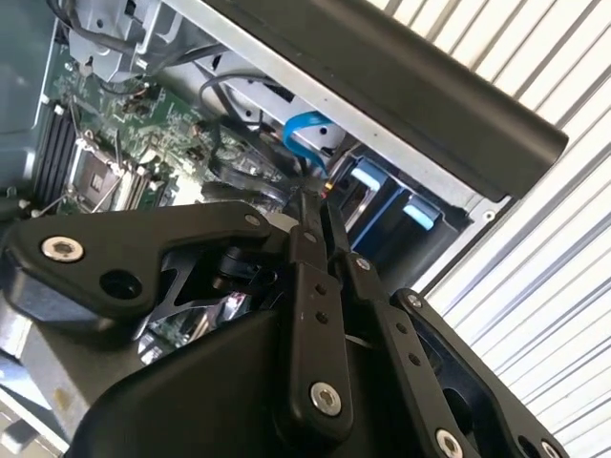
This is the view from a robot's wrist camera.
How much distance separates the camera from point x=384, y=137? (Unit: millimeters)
169
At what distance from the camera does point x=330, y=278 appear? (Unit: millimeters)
102
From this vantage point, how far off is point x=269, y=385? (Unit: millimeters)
72
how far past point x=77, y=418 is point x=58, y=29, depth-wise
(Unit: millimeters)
318
